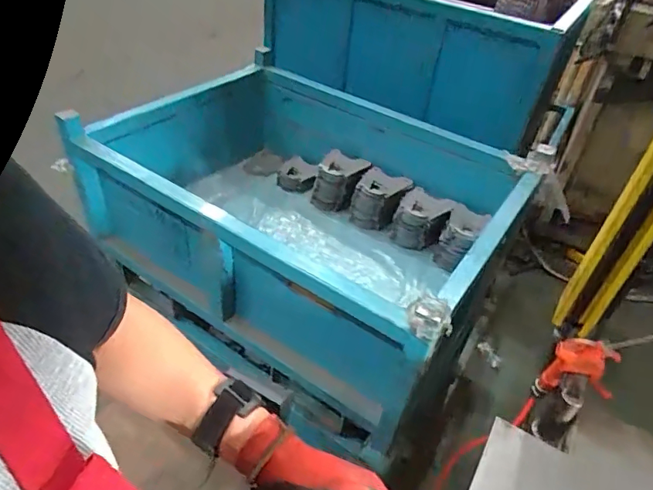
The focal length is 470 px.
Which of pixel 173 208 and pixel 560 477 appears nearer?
pixel 560 477

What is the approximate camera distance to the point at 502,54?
4.221 feet

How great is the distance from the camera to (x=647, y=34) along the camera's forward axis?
150.1 centimetres

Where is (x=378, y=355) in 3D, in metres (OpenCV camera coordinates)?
(0.096, 0.205, 0.869)

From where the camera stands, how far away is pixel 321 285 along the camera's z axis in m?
0.801

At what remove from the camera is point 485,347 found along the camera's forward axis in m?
1.739

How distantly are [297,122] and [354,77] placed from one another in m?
0.529

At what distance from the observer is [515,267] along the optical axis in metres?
1.992

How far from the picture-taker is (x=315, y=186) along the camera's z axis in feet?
4.621

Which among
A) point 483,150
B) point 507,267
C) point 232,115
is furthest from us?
point 507,267

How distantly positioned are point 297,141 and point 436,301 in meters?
0.920

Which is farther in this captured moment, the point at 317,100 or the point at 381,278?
the point at 317,100

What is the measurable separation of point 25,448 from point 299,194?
1283 mm

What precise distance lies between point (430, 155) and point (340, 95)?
1.009 ft

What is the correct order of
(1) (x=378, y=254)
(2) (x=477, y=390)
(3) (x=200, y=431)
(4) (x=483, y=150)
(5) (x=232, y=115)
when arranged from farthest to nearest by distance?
(2) (x=477, y=390) > (5) (x=232, y=115) > (1) (x=378, y=254) > (4) (x=483, y=150) > (3) (x=200, y=431)

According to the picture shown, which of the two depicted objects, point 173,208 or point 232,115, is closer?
point 173,208

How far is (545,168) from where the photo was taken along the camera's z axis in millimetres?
1088

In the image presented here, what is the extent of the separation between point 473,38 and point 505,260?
1025mm

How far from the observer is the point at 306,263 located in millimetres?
811

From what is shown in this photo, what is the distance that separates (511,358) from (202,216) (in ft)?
4.475

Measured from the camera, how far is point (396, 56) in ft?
5.219

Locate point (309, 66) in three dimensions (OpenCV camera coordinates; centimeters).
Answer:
(-7.0, -72.7, 191.9)

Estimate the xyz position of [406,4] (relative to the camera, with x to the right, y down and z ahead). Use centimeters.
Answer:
(22.8, -68.4, 133.7)
